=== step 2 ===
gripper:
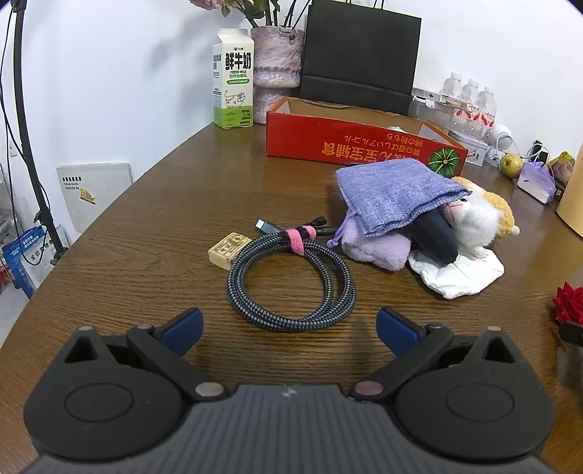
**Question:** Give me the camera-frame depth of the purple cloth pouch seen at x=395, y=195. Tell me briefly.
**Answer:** About 199 mm from the camera.

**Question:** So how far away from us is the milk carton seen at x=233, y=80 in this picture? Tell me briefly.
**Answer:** Roughly 489 mm from the viewpoint.

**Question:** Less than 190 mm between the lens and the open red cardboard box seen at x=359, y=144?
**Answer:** No

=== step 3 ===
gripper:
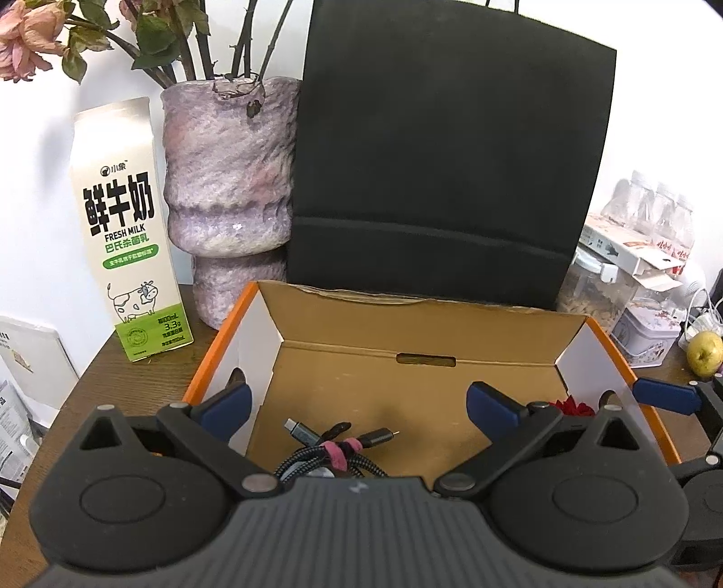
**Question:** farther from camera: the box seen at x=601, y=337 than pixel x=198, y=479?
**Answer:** Yes

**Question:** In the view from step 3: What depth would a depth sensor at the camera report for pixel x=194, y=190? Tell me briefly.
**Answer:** Close to 230 mm.

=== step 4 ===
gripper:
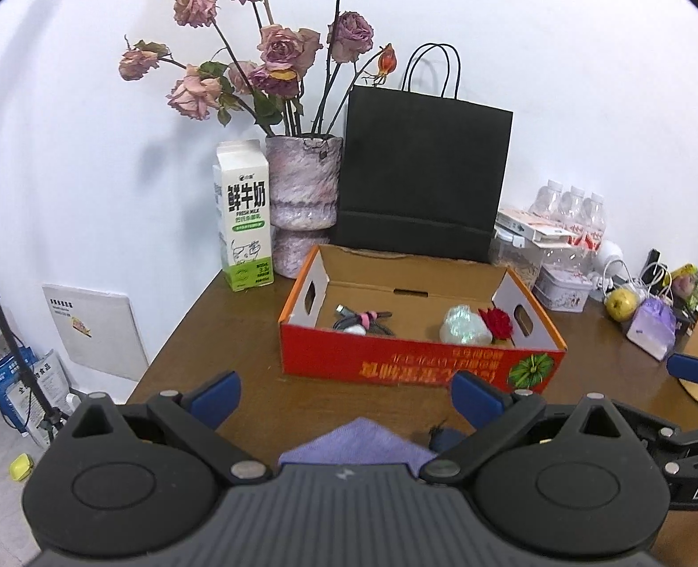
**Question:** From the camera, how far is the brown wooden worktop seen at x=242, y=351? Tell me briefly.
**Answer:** It's 391 mm away.

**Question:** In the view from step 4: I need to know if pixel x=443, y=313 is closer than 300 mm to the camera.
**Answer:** No

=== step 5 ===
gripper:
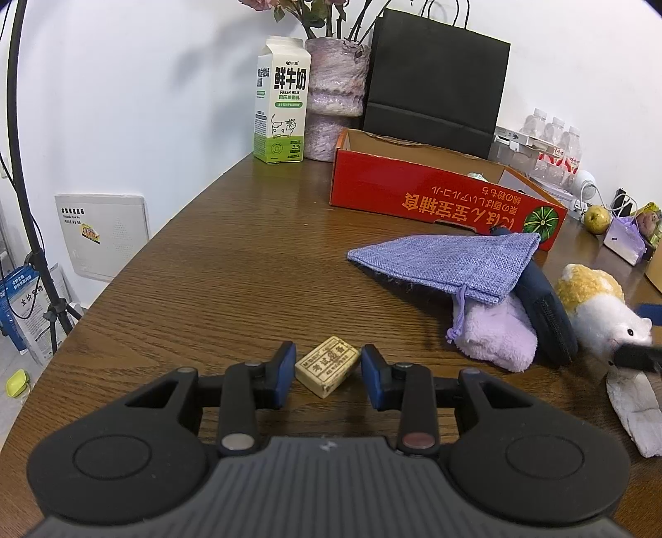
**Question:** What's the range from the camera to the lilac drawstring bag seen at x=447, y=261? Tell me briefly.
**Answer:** The depth is 214 mm.

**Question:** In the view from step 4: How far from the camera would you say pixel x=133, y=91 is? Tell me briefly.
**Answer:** Approximately 509 mm.

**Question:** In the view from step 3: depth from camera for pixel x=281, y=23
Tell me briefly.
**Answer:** Maybe 245 mm.

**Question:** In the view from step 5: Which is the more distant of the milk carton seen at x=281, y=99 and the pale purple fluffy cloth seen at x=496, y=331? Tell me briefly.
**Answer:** The milk carton lies farther out.

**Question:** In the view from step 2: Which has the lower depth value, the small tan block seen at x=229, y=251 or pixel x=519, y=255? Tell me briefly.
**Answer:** Pretty sure it's the small tan block seen at x=229, y=251.

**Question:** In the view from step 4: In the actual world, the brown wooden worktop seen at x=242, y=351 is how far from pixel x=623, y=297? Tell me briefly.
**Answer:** Roughly 688 mm in a straight line.

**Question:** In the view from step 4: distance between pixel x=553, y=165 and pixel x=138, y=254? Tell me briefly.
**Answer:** The distance is about 948 mm.

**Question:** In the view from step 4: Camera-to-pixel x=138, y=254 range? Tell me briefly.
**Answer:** Roughly 687 mm.

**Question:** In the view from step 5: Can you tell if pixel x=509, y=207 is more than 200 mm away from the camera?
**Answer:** Yes

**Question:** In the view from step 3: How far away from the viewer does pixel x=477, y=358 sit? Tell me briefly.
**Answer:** Somewhere near 318 mm.

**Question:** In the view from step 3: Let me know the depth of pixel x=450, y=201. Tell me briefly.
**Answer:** 254 mm.

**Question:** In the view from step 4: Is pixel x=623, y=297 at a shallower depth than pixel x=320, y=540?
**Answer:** No

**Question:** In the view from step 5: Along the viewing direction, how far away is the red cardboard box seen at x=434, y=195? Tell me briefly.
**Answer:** 344 mm or so.

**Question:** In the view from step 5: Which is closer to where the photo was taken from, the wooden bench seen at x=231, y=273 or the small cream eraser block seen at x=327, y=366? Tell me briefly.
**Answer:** The small cream eraser block is closer.

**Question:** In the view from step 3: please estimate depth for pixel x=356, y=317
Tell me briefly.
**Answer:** The depth is 297 mm.

